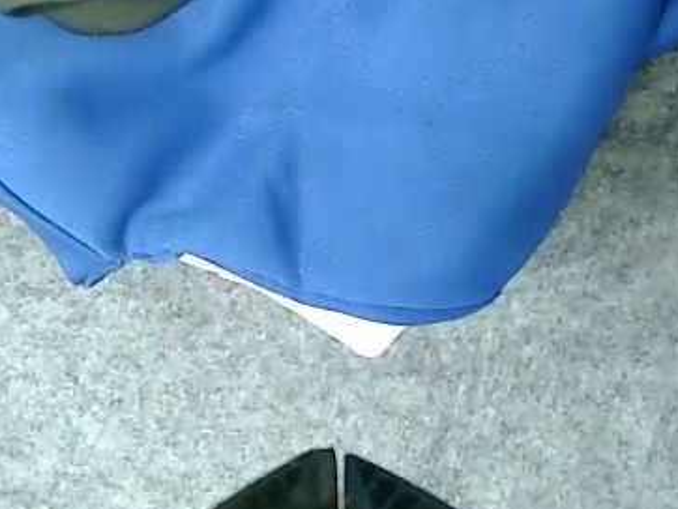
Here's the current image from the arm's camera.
**Question:** What's the straight distance from the blue shirt at [353, 103] over to the spot at pixel [21, 126]?
Options: 0.036 meters | 0.067 meters
**Answer:** 0.067 meters

**Question:** In this picture, how far from the camera is the spot at pixel [540, 498]?
Options: 0.139 meters | 0.222 meters
**Answer:** 0.222 meters

**Question:** Tell me which of the spot at pixel [21, 49] and the spot at pixel [637, 85] sits nearer to the lens.
Options: the spot at pixel [637, 85] | the spot at pixel [21, 49]
**Answer:** the spot at pixel [21, 49]

**Question:** Is the blue shirt at [353, 103] less than 0.085 meters away from where the picture was taken?
Options: Yes | No
**Answer:** No

**Question:** How far does the camera sit from the spot at pixel [21, 126]?
Options: 0.122 meters | 0.175 meters | 0.085 meters | 0.253 meters
**Answer:** 0.175 meters

**Question:** Calculate the distance from the spot at pixel [637, 85] to the spot at pixel [652, 122]. (Unit: metres)
**Answer:** 0.010 meters

**Question:** is the spot at pixel [472, 410] closer than 0.5 meters to the camera
Options: No | Yes
**Answer:** Yes

**Question:** From the camera, how far is the spot at pixel [317, 270]?
Options: 0.191 meters | 0.377 meters
**Answer:** 0.191 meters

